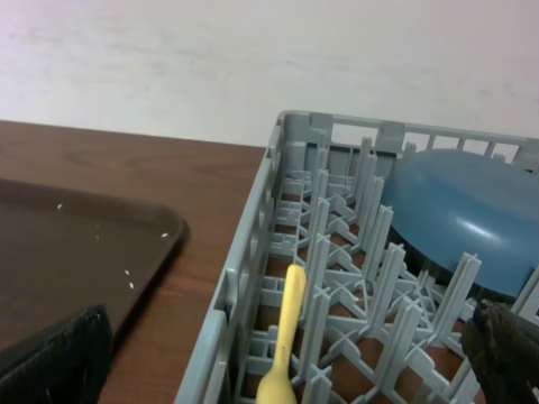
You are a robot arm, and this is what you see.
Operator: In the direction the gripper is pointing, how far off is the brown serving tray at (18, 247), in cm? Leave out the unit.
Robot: 22.6
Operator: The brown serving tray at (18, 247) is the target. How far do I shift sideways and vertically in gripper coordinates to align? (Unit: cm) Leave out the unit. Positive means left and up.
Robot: 25.8, -11.6
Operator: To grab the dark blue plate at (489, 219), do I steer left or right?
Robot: right
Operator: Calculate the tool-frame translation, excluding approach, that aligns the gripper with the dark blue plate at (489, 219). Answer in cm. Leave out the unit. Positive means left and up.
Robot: -16.2, -6.2
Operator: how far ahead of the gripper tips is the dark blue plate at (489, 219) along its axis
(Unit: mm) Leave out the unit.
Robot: 184
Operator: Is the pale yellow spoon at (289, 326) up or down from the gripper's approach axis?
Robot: down
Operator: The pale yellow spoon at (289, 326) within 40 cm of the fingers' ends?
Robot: Yes.
